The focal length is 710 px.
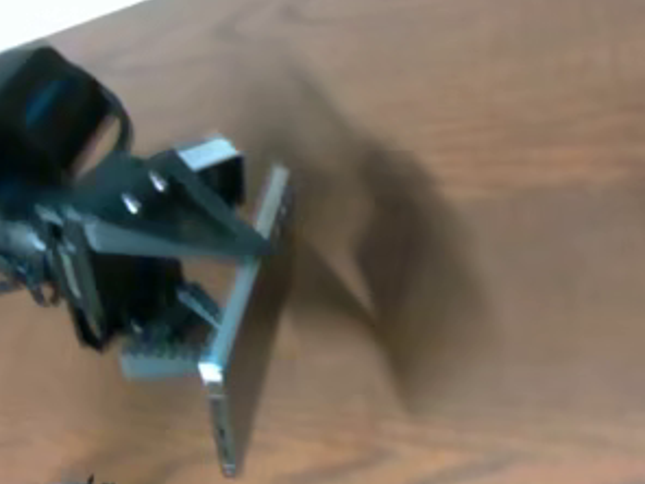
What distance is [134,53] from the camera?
0.84 m

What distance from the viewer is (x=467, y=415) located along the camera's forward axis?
42.0cm

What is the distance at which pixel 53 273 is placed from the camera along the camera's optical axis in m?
0.39

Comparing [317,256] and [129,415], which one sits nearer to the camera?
[317,256]

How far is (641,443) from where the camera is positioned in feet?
1.16

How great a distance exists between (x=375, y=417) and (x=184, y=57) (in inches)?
18.85

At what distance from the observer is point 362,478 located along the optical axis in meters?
0.44

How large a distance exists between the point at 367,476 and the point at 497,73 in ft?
1.00

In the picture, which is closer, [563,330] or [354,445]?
[563,330]

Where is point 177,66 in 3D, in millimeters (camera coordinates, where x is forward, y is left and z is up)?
(779, 146, 183)

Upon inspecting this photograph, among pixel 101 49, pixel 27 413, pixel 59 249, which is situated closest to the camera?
pixel 59 249

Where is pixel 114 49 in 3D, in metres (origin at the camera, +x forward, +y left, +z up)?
(0.874, 0.235, 0.223)

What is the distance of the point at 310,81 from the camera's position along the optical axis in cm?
64.5

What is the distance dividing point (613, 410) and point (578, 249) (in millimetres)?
105

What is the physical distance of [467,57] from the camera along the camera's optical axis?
55.0 centimetres

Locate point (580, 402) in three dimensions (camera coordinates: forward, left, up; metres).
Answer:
(0.383, -0.147, -0.091)

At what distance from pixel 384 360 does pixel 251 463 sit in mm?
119

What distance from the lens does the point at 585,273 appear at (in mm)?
414

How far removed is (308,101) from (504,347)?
307mm

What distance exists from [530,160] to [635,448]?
0.21m

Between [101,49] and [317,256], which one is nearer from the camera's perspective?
[317,256]

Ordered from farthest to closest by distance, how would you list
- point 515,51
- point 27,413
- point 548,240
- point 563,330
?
point 27,413 > point 515,51 > point 548,240 > point 563,330

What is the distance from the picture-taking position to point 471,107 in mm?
524
